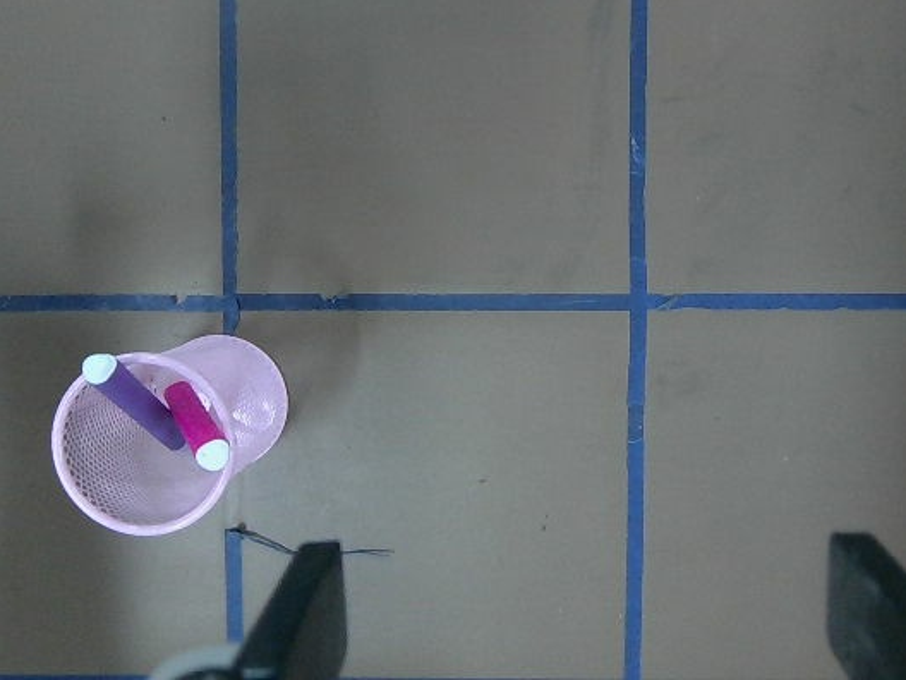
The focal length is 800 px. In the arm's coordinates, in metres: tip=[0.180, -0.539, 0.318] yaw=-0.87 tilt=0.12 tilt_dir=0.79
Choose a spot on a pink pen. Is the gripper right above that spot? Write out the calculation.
Pink pen: at (199, 430)
Where the gripper would land: (550, 367)
Offset right in the image ≈ -0.173 m
Offset up in the image ≈ -0.015 m
Image right, in the arm's axes = (cos(yaw), sin(yaw)) = (cos(-0.87), sin(-0.87)) = (0.645, -0.764)
Image up, in the arm's axes = (-sin(yaw), cos(yaw)) = (0.764, 0.645)
Move = offset right × image right + offset up × image up = -0.173 × (0.645, -0.764) + (-0.015) × (0.764, 0.645) = (-0.123, 0.122) m
New position = tip + move = (0.180, -0.539) + (-0.123, 0.122) = (0.057, -0.417) m
Length of the move = √((-0.123)² + 0.122²) = 0.173 m
Lined up (within 0.02 m)? 0.173 ≥ 0.02, so no
